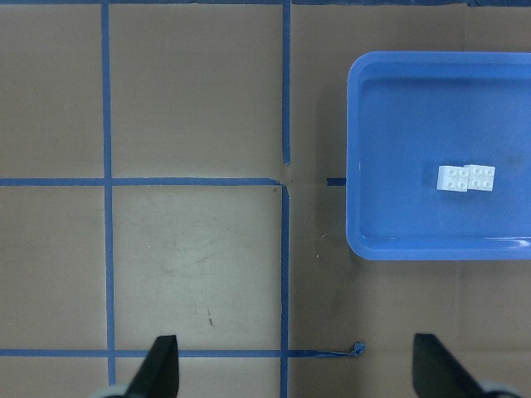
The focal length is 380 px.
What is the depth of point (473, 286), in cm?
52.9
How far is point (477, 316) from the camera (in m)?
0.532
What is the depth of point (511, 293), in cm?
53.0
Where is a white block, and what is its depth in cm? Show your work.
Position in the image: (452, 178)
Edge pixels: (452, 190), (454, 167)
Size in the image = √((454 − 452)² + (190 − 167)²) = 23 px
Real size ≈ 3.0 cm
Distance from the camera = focal length × real size ÷ size in the image = 380 × 3.0 ÷ 23 = 49.6 cm
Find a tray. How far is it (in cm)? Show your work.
Position in the image: (426, 111)
Edge pixels: (438, 52), (438, 259)
Size in the image = 259 − 52 = 207 px
Real size ≈ 26.0 cm
Distance from the camera = focal length × real size ÷ size in the image = 380 × 26.0 ÷ 207 = 47.7 cm
